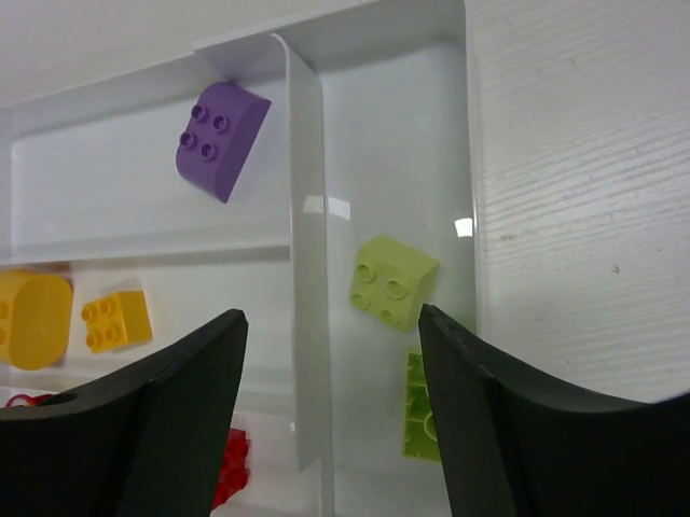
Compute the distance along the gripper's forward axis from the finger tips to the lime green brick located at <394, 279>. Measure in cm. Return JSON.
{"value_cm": 3.5}

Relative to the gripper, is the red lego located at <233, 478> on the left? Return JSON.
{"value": true}

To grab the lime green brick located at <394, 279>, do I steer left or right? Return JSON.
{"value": "right"}

